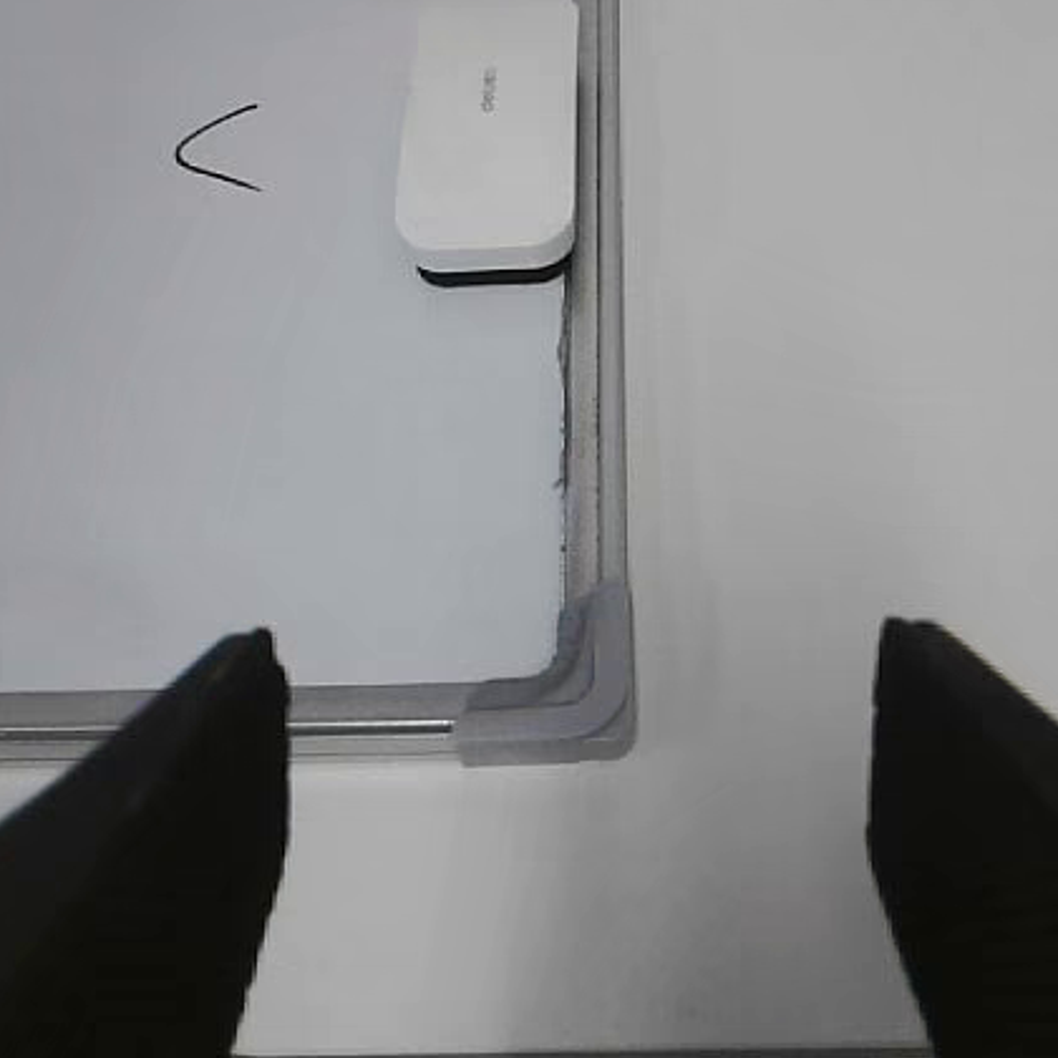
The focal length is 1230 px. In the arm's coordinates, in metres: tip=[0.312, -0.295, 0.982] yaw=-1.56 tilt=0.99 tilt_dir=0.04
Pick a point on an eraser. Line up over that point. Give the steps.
Eraser: at (494, 139)
Where the gripper would land: (599, 1002)
Error right in the picture ≈ -0.029 m
Error up in the picture ≈ 0.272 m
Picture right, in the arm's axes = (cos(yaw), sin(yaw)) = (cos(-1.56), sin(-1.56)) = (0.011, -1.000)
Picture up, in the arm's axes = (-sin(yaw), cos(yaw)) = (1.000, 0.011)
Move = error right × picture right + error up × picture up = -0.029 × (0.011, -1.000) + 0.272 × (1.000, 0.011) = (0.272, 0.032) m
Target = tip + move = (0.312, -0.295) + (0.272, 0.032) = (0.584, -0.263) m
Distance to move = √(0.272² + 0.032²) = 0.274 m
Already lined up (within 0.02 m)? 0.274 ≥ 0.02, so no
